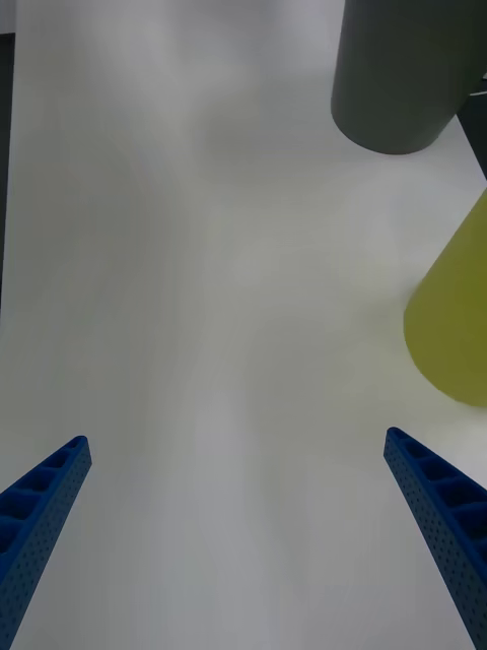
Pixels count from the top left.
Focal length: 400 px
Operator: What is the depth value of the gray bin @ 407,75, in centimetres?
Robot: About 41.2 centimetres.
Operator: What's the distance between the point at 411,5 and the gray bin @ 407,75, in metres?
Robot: About 0.067 metres.
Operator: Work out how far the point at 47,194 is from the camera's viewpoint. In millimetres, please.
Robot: About 485 millimetres.
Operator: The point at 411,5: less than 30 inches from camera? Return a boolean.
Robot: True
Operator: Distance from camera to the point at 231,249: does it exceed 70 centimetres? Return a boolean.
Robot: False
